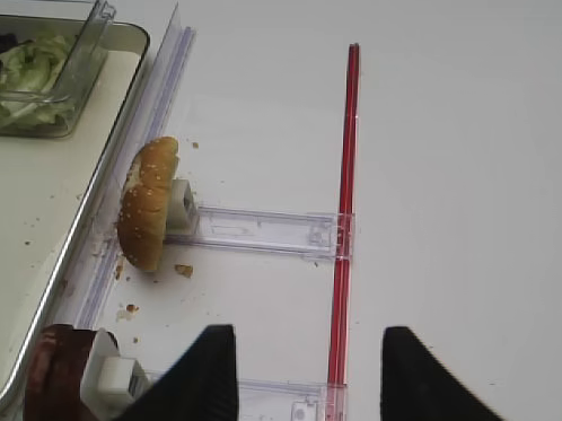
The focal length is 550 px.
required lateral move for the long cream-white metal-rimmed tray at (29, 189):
left
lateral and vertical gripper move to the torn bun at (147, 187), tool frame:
left 10 cm and down 3 cm
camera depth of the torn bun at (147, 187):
33 cm
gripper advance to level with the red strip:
21 cm
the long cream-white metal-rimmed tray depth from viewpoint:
42 cm
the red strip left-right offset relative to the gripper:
right 2 cm
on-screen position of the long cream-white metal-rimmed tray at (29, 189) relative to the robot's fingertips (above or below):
above
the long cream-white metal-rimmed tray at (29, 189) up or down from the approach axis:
down
